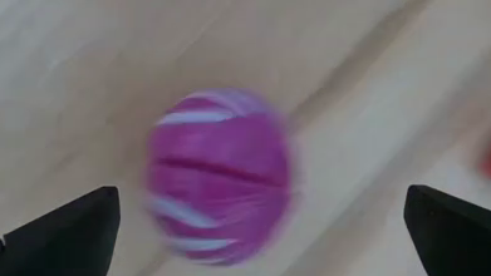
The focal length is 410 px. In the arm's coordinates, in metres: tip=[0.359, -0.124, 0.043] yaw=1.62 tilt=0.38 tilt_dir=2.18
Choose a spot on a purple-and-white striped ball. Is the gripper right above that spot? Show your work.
Purple-and-white striped ball: pixel (219, 164)
Spot straight below the gripper: (260, 202)
Gap right in the image ≈ -0.012 m
Gap up in the image ≈ 0.013 m
Image right, in the arm's axes = (cos(yaw), sin(yaw)) = (cos(1.62), sin(1.62)) = (-0.049, 0.999)
Image up, in the arm's axes = (-sin(yaw), cos(yaw)) = (-0.999, -0.049)
Move = gap right · image right + gap up · image up = -0.012 · (-0.049, 0.999) + 0.013 · (-0.999, -0.049) = (-0.012, -0.013) m
Target = tip + move = (0.359, -0.124) + (-0.012, -0.013) = (0.347, -0.137) m
Length of the move = √((-0.012)² + (-0.013)²) = 0.018 m
Lined up (within 0.02 m)? 0.018 < 0.02, so yes
